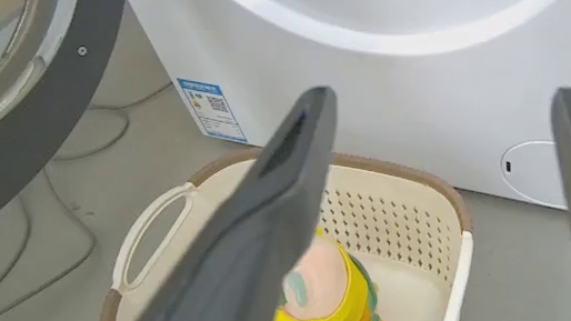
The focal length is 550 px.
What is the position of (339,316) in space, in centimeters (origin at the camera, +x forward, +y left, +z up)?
(50.1, -4.8, -13.3)

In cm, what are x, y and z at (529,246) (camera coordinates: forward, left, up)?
(60.8, -27.7, -10.3)

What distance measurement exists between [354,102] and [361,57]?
2.94 inches

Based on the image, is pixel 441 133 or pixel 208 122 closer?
pixel 441 133

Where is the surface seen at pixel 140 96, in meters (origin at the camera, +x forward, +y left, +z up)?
(1.024, 0.241, 0.115)

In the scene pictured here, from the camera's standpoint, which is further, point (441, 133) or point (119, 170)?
point (119, 170)

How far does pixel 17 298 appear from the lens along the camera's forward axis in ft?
2.619

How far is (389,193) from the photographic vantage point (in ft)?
1.858

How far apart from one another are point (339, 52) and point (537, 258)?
323 mm

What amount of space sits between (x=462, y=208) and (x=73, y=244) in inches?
21.82

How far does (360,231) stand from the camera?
630 mm

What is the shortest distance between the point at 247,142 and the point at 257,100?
104mm

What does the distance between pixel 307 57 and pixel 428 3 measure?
0.161 meters

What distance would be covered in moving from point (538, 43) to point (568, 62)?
0.106ft

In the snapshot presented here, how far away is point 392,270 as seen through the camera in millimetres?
631

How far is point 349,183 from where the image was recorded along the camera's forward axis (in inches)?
23.13

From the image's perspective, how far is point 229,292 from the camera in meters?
0.078

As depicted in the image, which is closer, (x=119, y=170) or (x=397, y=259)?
(x=397, y=259)

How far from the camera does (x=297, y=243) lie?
0.093 metres

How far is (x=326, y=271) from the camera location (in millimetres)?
496

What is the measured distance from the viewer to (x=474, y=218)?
0.650 meters
